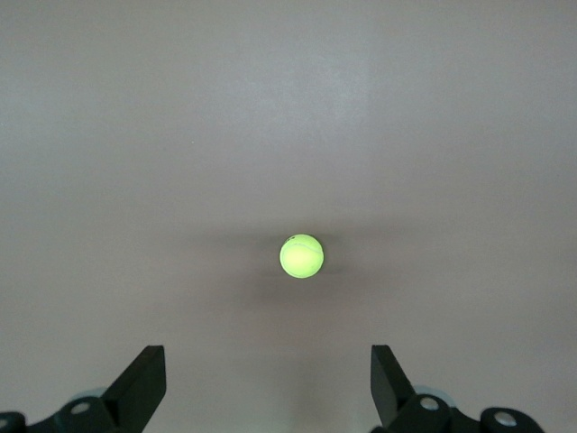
the ball distance along gripper axis: 34 cm
the ball horizontal side vs hand: Right
